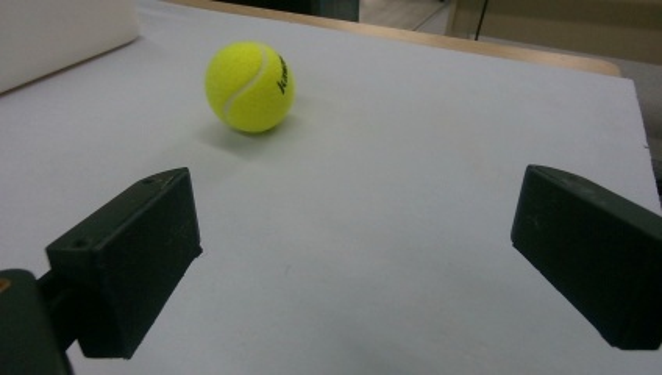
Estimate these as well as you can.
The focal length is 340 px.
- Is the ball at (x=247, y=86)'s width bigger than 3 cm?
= Yes.
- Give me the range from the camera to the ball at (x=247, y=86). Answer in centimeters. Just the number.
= 23.1
